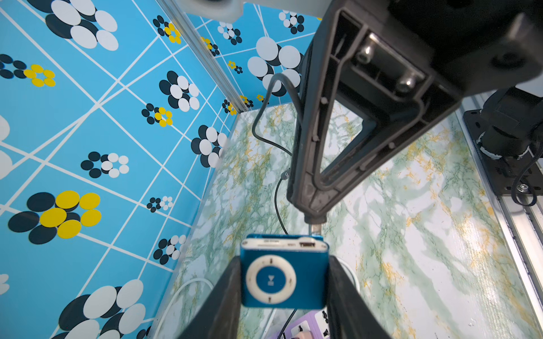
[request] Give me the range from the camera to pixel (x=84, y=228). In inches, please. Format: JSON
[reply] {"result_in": 15.8}
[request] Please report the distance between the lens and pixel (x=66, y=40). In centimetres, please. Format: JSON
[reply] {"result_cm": 38.3}
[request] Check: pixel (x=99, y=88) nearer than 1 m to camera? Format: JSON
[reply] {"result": true}
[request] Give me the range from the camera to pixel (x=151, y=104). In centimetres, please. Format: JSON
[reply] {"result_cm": 53.2}
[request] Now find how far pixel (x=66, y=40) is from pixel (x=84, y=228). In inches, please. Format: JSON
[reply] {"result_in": 14.3}
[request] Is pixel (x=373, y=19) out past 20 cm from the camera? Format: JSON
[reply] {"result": false}
